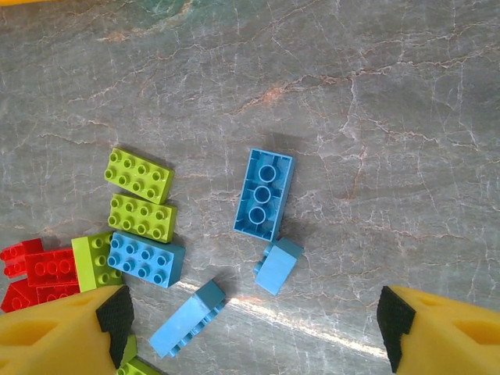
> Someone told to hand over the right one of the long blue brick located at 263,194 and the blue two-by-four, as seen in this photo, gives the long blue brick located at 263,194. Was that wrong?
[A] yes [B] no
B
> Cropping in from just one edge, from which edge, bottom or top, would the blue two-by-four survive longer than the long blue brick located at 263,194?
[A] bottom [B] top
B
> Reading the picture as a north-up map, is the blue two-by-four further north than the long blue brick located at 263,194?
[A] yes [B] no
B
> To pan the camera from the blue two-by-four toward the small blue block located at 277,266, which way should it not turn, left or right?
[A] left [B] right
A
